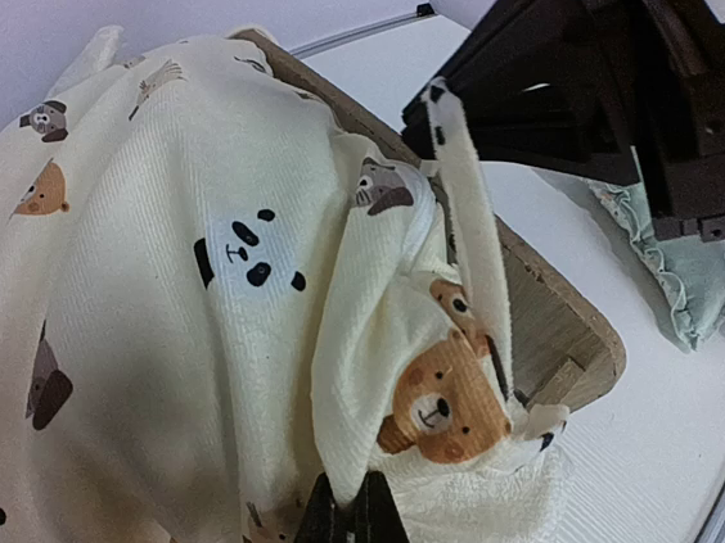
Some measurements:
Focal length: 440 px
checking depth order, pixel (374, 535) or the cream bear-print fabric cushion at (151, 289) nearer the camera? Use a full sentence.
Looking at pixel (374, 535) and the cream bear-print fabric cushion at (151, 289), what sits nearer the lens is pixel (374, 535).
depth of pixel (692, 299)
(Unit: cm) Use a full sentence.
The z-distance from the camera to pixel (692, 299) is 34.4 centimetres.
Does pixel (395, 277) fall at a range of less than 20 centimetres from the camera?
Yes.
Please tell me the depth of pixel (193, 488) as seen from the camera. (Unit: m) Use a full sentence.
Relative to the camera, pixel (193, 488) sits at a depth of 0.102 metres.
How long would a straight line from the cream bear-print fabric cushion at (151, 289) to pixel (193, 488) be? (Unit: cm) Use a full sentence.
The cream bear-print fabric cushion at (151, 289) and pixel (193, 488) sit about 5.5 centimetres from each other.
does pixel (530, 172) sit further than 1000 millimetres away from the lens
No.
